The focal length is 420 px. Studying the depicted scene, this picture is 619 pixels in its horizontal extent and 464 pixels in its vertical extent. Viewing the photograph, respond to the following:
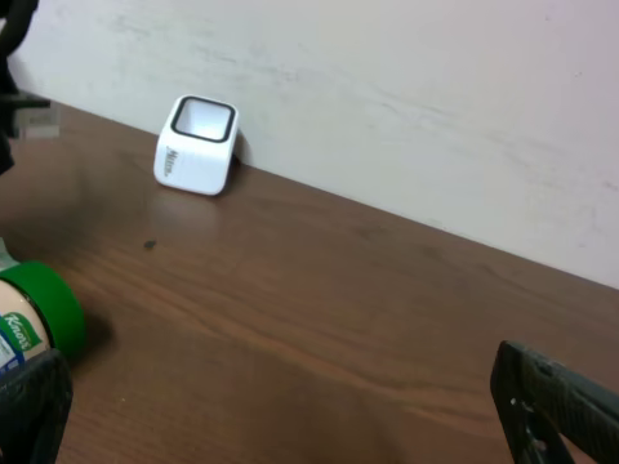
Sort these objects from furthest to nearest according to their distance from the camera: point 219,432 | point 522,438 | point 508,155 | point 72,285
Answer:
point 508,155 → point 72,285 → point 219,432 → point 522,438

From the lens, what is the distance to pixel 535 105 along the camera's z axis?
0.522 m

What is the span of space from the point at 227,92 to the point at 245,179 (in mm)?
127

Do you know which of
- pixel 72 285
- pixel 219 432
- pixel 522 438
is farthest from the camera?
pixel 72 285

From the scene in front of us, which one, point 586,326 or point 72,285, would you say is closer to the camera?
point 72,285

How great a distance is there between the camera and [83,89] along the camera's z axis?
2.021 feet

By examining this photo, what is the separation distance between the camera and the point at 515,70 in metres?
0.509

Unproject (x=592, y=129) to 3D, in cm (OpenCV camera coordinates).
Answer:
(33.5, -12.2, 52.5)

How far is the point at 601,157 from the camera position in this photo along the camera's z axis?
1.765ft

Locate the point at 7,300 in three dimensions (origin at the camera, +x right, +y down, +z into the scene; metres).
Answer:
(-0.168, 0.038, 0.217)

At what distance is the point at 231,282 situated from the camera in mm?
381

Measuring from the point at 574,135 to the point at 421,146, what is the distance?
0.580ft

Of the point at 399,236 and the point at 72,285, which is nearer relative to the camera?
the point at 72,285

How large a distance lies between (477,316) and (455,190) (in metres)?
0.197

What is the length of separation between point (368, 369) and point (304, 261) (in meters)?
0.142

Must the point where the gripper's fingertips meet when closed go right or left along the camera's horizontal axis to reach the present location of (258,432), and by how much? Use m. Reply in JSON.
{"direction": "left", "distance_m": 0.024}

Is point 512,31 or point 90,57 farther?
point 90,57

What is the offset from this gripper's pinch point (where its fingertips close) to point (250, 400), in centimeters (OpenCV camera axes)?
(-3.2, 8.1, 18.9)

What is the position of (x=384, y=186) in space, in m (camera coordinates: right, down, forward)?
(0.104, -0.064, 0.599)

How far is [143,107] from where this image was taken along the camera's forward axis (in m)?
0.611

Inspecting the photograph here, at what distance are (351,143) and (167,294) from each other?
0.342 meters

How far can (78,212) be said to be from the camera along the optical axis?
15.94 inches

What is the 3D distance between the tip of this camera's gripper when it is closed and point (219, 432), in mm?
192

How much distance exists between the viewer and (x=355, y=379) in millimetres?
327

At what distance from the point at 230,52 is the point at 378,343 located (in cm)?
41.9

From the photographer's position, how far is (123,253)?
372mm

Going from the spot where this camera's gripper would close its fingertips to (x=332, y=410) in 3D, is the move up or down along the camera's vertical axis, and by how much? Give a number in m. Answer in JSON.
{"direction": "down", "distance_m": 0.092}
